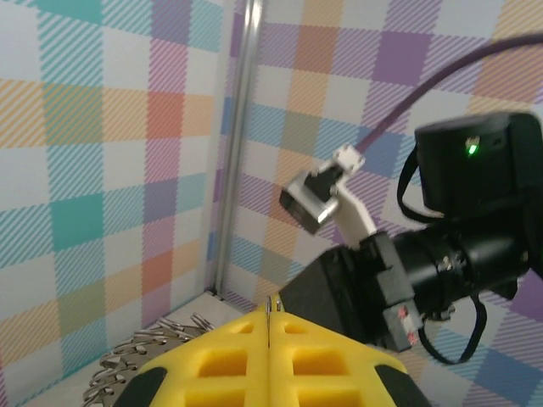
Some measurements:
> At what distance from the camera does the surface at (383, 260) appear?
0.193 m
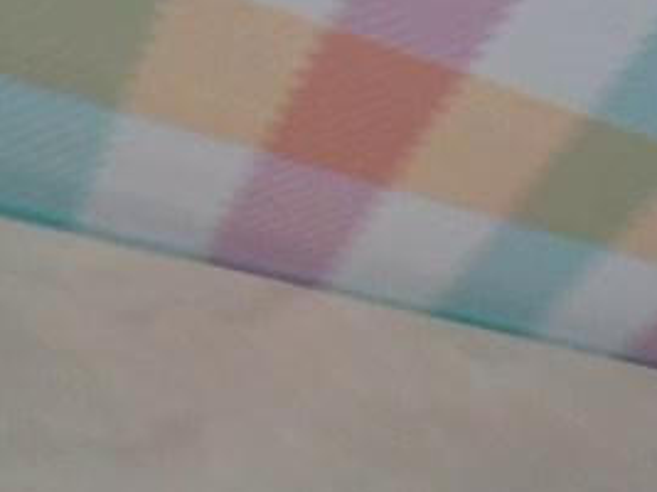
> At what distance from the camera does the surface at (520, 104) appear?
0.590 m
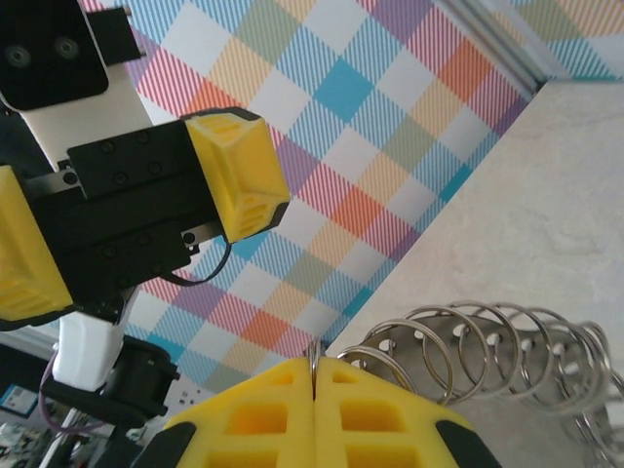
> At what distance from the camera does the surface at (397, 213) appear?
0.838 m
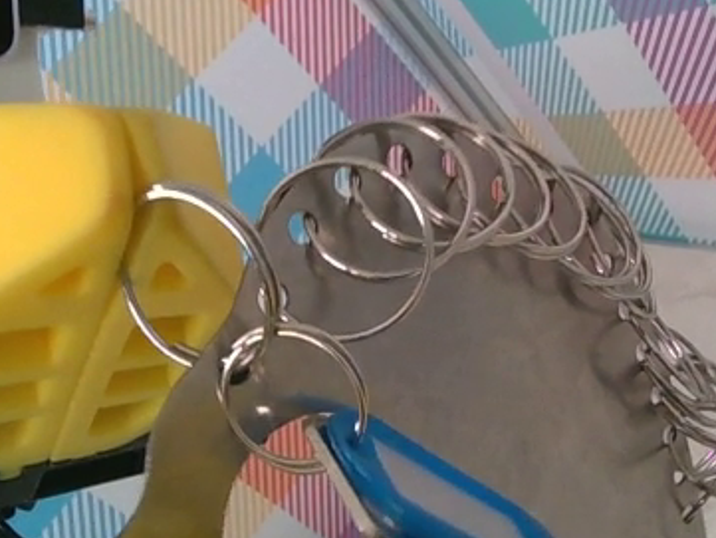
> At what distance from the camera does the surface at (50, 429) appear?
0.115 m
